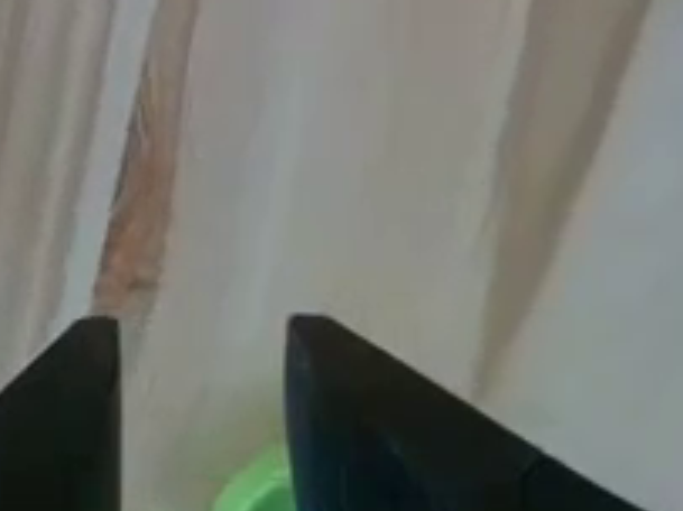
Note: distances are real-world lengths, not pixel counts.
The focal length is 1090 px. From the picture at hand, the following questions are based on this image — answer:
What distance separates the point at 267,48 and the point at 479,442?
205 millimetres

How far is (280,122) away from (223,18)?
1.18 inches

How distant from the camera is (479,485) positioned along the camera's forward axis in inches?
2.96

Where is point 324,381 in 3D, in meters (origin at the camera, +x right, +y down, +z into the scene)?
(-0.002, 0.010, 0.093)

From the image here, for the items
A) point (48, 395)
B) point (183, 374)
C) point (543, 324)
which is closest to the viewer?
point (48, 395)

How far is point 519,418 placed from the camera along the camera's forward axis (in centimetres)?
30.8

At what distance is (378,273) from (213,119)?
59 millimetres

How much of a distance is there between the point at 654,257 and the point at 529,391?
48 millimetres

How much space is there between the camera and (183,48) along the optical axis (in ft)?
0.881

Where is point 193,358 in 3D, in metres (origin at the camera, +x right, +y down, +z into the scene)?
(-0.038, 0.026, 0.282)

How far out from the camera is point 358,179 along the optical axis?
28.6 centimetres

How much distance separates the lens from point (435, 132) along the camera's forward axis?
28.9 centimetres

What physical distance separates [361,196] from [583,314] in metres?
0.068

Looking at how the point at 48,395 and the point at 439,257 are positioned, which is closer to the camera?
the point at 48,395

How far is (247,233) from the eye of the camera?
28.0 centimetres

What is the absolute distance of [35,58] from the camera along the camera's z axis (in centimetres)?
25.9

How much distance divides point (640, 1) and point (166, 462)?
0.561ft

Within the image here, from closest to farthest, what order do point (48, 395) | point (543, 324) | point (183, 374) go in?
point (48, 395), point (183, 374), point (543, 324)

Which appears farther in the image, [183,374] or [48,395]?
[183,374]

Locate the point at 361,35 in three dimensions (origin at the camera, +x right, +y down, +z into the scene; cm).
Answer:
(0.4, -5.6, 28.0)

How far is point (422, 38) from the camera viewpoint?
285 millimetres

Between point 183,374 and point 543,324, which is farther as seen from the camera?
point 543,324

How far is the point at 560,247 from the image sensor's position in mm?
303
